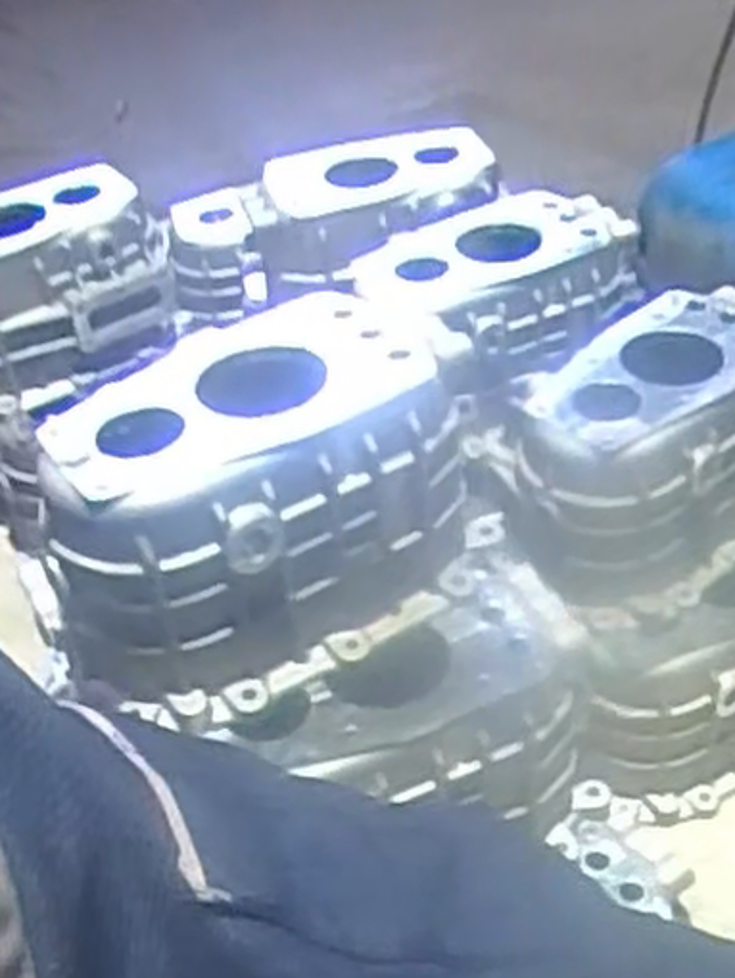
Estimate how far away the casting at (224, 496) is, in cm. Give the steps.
Endpoints: (53, 572), (457, 410)
Actual size ~ 26.8 cm
Size in the image = sqrt((457 - 53)**2 + (572 - 410)**2) = 435 px
Focal length ~ 1340 px
Distance from the camera = focal length * actual size / size in the image = 1340 * 26.8 / 435 = 82.6 cm
